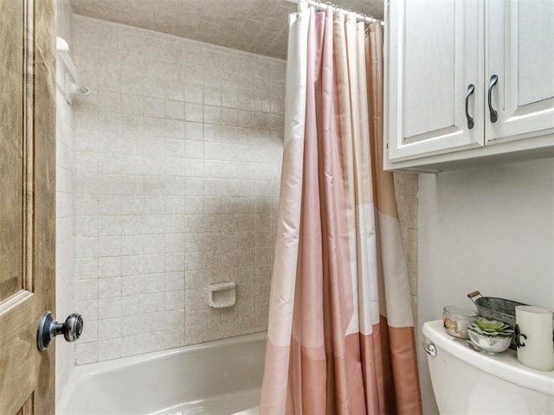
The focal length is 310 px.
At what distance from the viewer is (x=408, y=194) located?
1432 millimetres

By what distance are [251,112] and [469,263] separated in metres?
1.39

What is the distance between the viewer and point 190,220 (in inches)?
67.9

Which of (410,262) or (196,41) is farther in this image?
(196,41)

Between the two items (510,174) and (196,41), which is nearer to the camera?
(510,174)

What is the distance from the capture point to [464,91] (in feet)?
2.81

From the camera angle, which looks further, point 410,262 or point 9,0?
point 410,262

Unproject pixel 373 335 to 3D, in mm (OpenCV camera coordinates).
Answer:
(362, 483, 1156)

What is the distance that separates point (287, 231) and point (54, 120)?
70cm

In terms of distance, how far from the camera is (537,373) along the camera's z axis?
2.49 ft

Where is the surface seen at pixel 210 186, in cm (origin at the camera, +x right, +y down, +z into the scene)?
(-38, -12, 178)

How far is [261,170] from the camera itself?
1.91m

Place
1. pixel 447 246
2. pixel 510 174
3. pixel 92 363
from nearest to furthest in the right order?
pixel 510 174 < pixel 447 246 < pixel 92 363

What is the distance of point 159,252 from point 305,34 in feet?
4.15

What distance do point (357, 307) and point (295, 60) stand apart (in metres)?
0.93

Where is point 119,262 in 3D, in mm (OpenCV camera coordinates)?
(-808, 283, 1584)

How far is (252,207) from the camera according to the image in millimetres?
1882

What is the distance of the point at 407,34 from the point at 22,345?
1.30m

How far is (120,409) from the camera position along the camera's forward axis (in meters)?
1.52

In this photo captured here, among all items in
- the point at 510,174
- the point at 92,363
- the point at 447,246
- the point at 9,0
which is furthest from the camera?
the point at 92,363

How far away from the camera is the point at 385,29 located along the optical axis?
43.9 inches

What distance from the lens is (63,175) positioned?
1.30 metres

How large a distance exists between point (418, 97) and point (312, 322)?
32.5 inches
